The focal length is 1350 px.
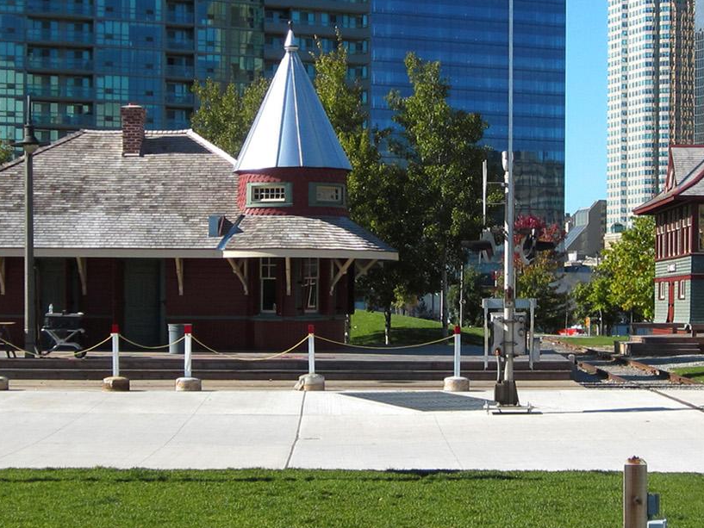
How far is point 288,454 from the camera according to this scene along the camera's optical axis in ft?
57.6

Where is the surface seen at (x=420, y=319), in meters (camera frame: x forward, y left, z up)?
(79.86, -4.06, -3.27)

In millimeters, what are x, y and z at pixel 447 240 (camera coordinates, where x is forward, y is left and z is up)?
(49591, -3541, 861)

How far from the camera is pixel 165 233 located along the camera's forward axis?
1400 inches

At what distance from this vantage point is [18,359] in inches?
1251

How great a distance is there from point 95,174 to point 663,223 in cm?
2469

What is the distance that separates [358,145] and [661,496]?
37.1 meters

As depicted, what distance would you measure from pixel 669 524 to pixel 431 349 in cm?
2817

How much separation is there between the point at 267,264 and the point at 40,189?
6883 mm

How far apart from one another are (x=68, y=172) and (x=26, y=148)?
8878 mm

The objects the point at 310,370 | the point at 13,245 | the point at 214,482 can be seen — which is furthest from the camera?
the point at 13,245

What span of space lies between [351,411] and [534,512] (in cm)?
1100

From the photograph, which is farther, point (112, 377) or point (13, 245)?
point (13, 245)

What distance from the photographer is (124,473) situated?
15309 mm

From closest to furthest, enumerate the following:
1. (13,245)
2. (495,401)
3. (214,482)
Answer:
(214,482) < (495,401) < (13,245)

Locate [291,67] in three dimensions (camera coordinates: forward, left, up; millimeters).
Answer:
(38098, 1698, 5562)

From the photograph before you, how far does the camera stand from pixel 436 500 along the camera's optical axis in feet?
44.7

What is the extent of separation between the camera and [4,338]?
31.9 meters

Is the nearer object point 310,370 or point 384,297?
point 310,370

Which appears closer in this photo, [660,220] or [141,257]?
[141,257]

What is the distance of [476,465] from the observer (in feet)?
54.0

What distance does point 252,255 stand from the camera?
1358 inches

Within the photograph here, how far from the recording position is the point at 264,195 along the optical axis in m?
36.8
